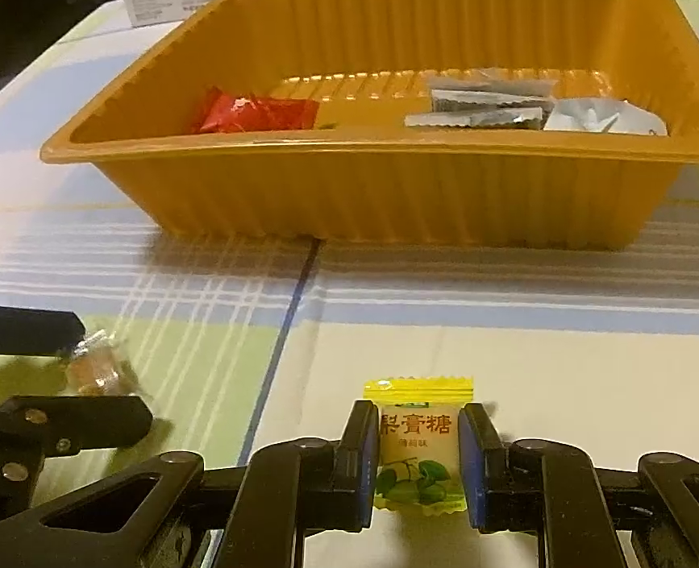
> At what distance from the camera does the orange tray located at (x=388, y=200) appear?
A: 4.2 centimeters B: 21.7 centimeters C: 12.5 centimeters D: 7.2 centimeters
B: 21.7 centimeters
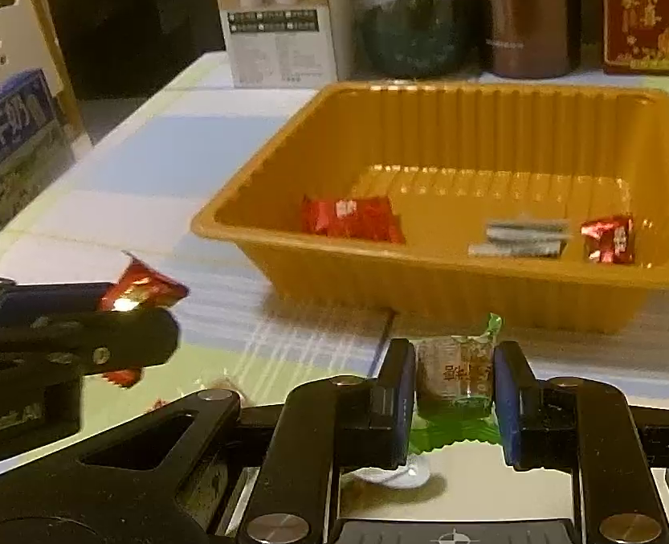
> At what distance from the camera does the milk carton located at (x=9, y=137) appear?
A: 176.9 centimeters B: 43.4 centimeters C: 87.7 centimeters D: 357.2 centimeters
C: 87.7 centimeters
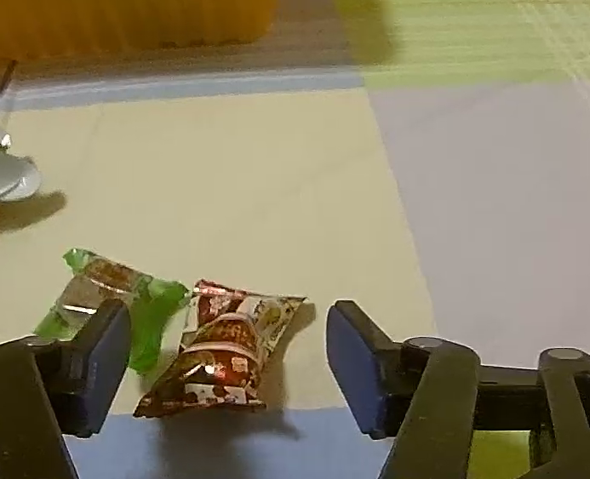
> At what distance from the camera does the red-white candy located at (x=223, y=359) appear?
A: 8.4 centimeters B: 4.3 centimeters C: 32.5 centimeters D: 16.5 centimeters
D: 16.5 centimeters
